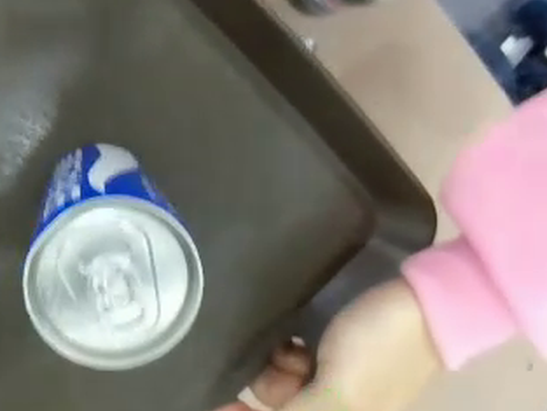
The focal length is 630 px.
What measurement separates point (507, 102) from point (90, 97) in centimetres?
41.5

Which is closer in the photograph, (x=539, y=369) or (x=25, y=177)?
(x=25, y=177)

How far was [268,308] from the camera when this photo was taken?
362mm

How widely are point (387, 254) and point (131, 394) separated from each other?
16.9 centimetres

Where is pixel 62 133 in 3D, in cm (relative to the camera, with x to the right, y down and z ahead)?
(-10.4, -3.7, 30.3)

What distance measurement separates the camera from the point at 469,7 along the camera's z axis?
143.3 cm

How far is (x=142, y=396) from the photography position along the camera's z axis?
0.352 m

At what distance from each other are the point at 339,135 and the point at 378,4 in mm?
237

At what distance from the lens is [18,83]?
0.956ft

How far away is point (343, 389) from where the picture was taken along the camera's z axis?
0.957 ft

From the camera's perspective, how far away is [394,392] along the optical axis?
0.989 ft

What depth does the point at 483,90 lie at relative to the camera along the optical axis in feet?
1.850

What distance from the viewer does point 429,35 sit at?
0.539 metres

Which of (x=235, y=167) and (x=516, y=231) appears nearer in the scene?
(x=516, y=231)

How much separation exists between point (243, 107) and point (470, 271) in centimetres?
14.1

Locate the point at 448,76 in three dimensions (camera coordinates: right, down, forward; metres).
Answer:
(0.158, -0.117, 0.551)

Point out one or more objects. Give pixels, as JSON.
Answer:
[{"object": "blue can", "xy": [112, 278]}]

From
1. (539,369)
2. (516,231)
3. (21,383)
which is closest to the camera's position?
(516,231)
